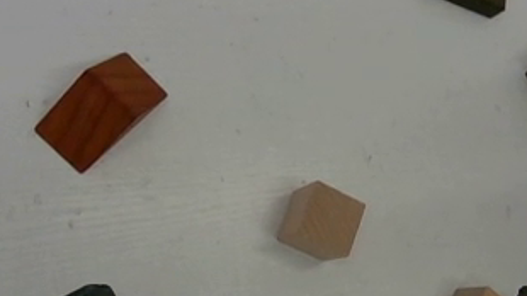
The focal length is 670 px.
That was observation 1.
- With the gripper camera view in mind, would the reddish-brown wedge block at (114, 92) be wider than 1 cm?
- yes
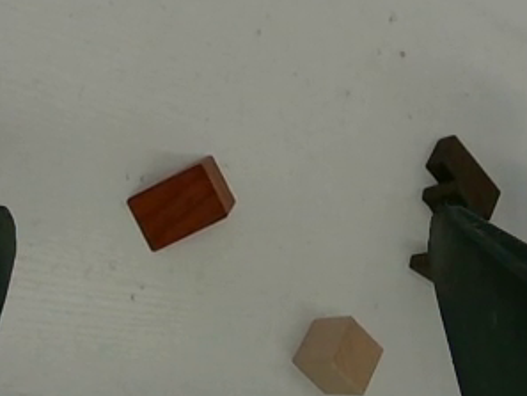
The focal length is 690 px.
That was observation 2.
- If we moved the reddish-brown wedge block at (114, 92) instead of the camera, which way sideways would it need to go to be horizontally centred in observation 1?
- right
